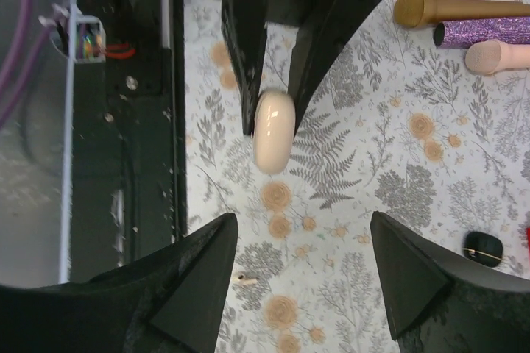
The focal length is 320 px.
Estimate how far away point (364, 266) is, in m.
0.42
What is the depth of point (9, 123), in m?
0.39
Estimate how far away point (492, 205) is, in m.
0.46
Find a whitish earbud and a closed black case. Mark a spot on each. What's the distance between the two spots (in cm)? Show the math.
Whitish earbud: pixel (245, 279), depth ~ 39.8 cm
Closed black case: pixel (482, 248), depth ~ 42.4 cm
Difference across the image ~ 31.5 cm
Depth difference = 42.4 - 39.8 = 2.6 cm
Distance = sqrt(difference across the image**2 + depth difference**2) = sqrt(31.5**2 + 2.6**2) = 31.6 cm
